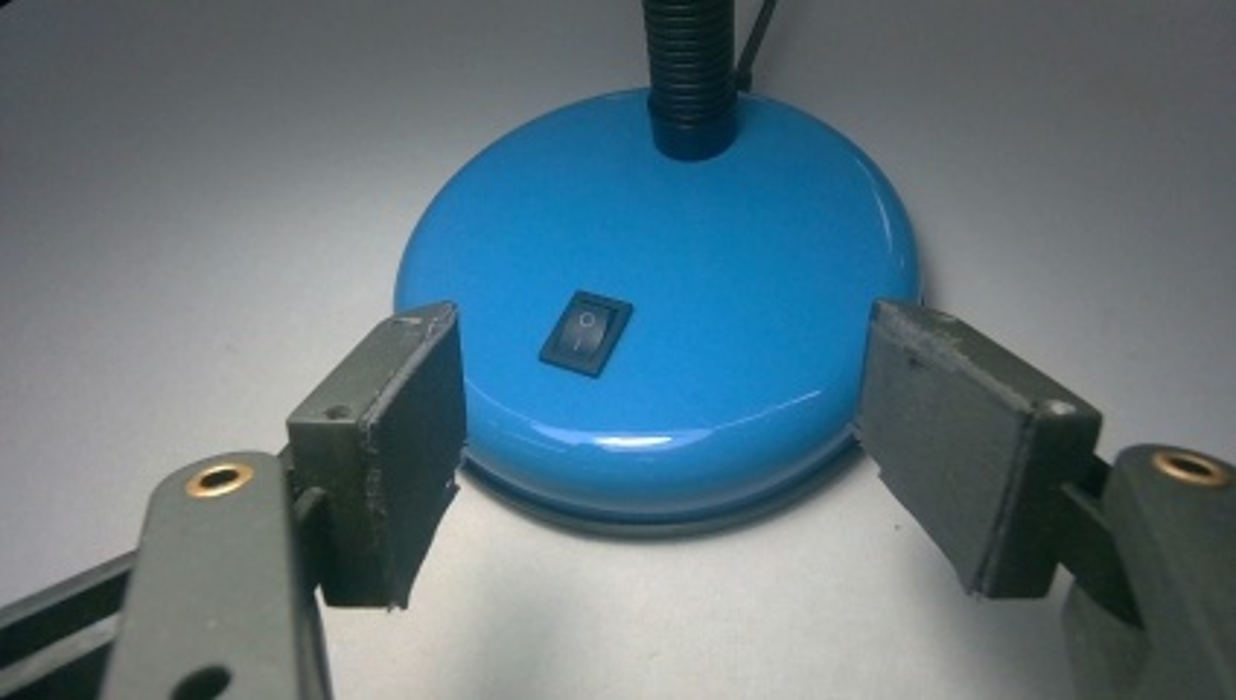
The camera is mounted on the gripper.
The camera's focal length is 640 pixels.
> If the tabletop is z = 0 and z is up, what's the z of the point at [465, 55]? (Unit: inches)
0.0
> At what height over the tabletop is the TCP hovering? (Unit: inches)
1.8
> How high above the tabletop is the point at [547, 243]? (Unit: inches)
1.0
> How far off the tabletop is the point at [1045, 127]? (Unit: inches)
0.0
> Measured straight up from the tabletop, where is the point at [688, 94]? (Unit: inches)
1.7
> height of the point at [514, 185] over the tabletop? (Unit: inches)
1.0
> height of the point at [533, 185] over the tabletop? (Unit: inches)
1.0
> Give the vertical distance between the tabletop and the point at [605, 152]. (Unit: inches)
1.0
